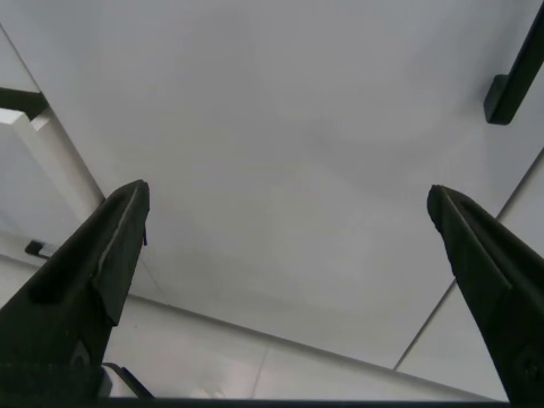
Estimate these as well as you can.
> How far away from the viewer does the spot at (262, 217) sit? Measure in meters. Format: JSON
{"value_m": 0.386}
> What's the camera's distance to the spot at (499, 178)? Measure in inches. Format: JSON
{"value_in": 10.5}
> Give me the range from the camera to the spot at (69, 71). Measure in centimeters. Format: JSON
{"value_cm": 31.2}
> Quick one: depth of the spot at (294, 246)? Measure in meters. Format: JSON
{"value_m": 0.409}
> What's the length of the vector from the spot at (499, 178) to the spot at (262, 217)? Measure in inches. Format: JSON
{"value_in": 8.3}
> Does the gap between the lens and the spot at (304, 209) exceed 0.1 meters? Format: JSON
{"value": true}
